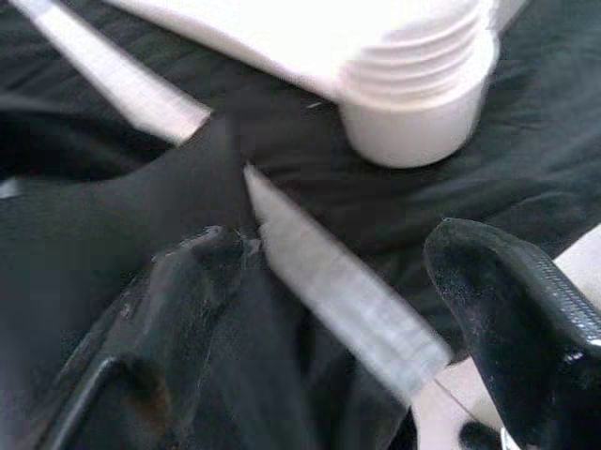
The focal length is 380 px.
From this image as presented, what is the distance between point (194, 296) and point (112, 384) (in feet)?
0.067

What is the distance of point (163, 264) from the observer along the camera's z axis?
75 millimetres

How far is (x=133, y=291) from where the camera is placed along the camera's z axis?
0.230 feet

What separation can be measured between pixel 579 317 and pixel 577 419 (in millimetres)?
15

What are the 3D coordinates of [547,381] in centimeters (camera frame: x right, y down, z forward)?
(3.8, 2.5, 6.1)

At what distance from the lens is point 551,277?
2.54 inches

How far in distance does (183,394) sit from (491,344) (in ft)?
0.194

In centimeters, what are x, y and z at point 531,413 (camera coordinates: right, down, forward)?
(3.9, 3.2, 6.6)

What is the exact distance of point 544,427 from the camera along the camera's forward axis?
0.063m

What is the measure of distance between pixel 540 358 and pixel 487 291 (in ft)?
0.053

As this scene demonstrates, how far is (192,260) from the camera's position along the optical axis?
0.077 meters

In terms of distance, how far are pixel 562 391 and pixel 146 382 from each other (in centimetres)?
6.4

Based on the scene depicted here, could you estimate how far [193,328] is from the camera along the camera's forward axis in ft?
0.232

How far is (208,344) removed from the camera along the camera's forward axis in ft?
0.279

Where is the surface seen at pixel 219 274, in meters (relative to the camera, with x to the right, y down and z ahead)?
(-0.019, 0.011, 0.086)

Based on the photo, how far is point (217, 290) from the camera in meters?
0.085

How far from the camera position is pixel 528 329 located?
0.064 meters

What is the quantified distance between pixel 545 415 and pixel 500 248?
0.028m
